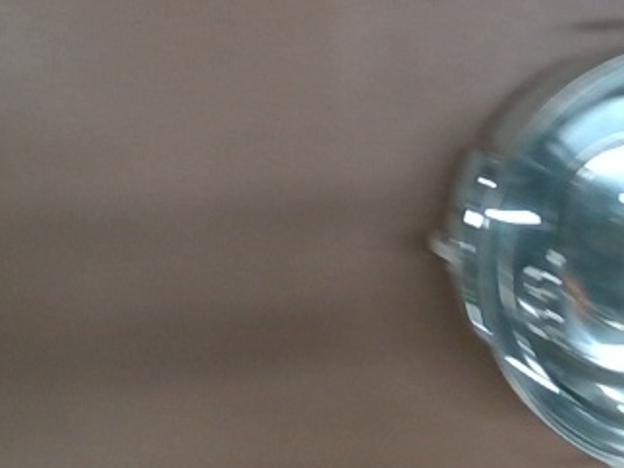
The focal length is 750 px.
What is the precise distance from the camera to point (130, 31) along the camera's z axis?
0.537m

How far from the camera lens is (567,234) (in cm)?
46.1

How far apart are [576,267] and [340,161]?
0.584 ft

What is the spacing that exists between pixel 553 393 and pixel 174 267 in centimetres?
28.6

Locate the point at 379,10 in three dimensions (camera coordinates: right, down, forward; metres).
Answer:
(0.046, -0.152, 0.505)

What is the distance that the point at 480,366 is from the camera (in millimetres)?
536

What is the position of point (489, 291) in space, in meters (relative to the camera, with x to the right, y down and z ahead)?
(0.099, 0.032, 0.408)

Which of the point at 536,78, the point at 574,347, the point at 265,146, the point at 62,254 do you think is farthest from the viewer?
the point at 62,254

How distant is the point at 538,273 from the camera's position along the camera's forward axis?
427 millimetres

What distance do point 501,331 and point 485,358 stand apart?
5.32 inches

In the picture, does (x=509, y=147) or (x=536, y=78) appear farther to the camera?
(x=536, y=78)

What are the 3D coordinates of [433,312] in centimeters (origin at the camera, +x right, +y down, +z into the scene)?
(8.8, 5.6, 53.5)

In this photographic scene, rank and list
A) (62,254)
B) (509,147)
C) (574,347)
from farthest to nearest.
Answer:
(62,254) > (574,347) > (509,147)

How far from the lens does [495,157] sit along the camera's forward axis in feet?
1.338

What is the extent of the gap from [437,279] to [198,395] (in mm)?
198

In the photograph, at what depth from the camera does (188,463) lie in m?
0.586

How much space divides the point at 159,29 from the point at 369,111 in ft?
0.509

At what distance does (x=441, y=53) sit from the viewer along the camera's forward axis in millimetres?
503

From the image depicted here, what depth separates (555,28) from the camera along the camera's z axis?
19.15 inches

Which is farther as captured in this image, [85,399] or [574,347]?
[85,399]

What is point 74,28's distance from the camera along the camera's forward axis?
0.543m

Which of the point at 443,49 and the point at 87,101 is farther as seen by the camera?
the point at 87,101

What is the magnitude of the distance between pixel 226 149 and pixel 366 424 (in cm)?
22.4
